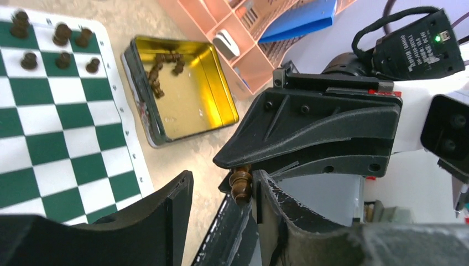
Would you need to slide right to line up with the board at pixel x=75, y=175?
no
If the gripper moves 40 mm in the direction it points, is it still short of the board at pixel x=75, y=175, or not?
yes
